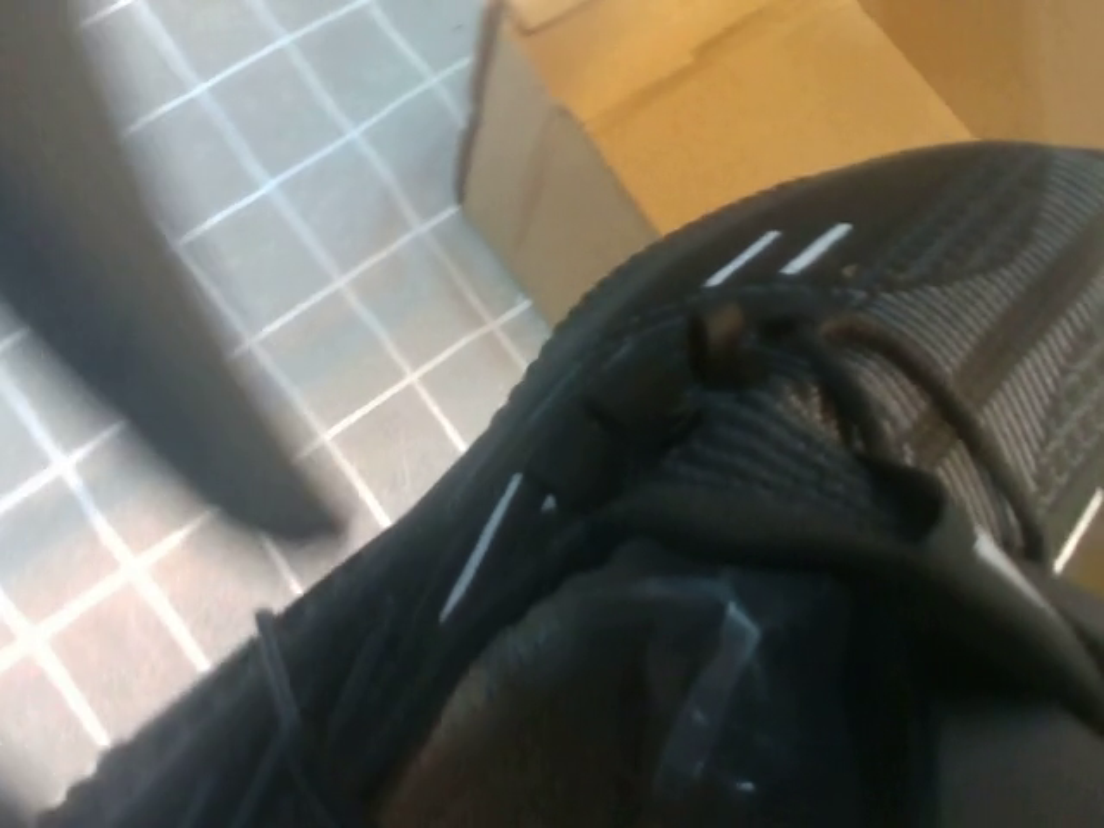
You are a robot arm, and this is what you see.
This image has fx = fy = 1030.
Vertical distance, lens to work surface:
383 millimeters
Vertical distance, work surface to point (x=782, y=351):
264 millimeters
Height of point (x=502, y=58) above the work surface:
112 millimeters
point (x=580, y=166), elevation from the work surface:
110 millimeters
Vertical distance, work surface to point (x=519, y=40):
122 millimeters
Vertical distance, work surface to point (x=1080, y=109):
51 millimeters
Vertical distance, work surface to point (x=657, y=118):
0 millimeters
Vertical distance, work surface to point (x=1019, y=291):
256 millimeters
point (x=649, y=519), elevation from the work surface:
271 millimeters
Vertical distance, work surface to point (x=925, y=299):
258 millimeters
